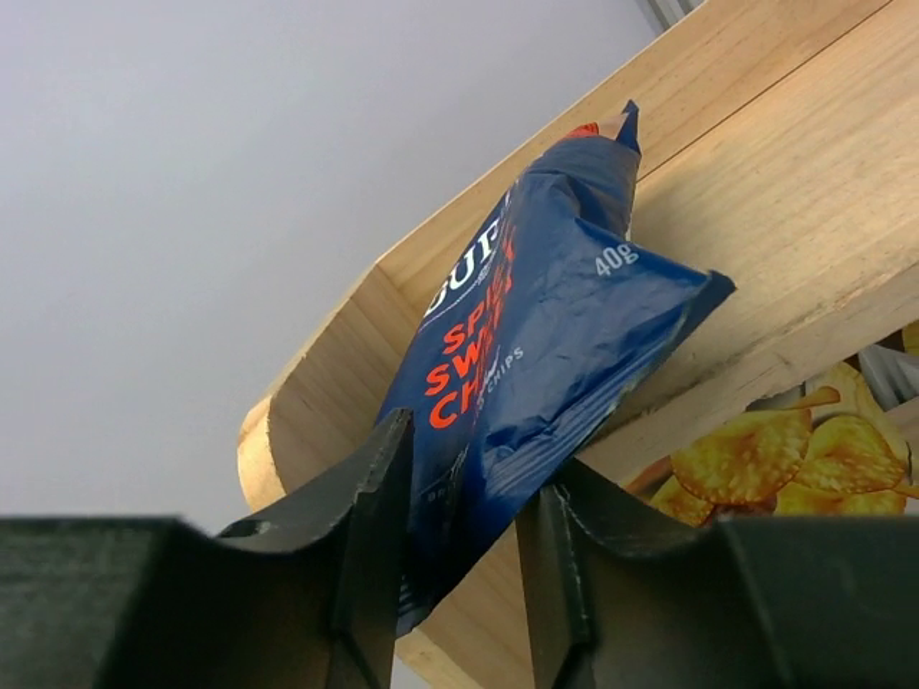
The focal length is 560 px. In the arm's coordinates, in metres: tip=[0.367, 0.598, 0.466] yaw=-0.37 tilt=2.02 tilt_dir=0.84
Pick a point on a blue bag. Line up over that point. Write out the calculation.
Blue bag: pixel (553, 315)
Going straight down, the gripper lands at: (458, 423)
Error right in the image ≈ 0.038 m
Error up in the image ≈ -0.038 m (as if seen from straight overhead; perspective puts the point's pixel above the landing spot)
Image right, in the arm's axes = (cos(yaw), sin(yaw)) = (cos(-0.37), sin(-0.37)) = (0.932, -0.362)
Image up, in the arm's axes = (-sin(yaw), cos(yaw)) = (0.362, 0.932)
Move = error right × image right + error up × image up = 0.038 × (0.932, -0.362) + (-0.038) × (0.362, 0.932) = (0.022, -0.049) m
New position = tip + move = (0.367, 0.598) + (0.022, -0.049) = (0.389, 0.549) m
Length of the move = √(0.022² + (-0.049)²) = 0.054 m
Lined up before the move (within 0.02 m)? 0.054 ≥ 0.02, so no
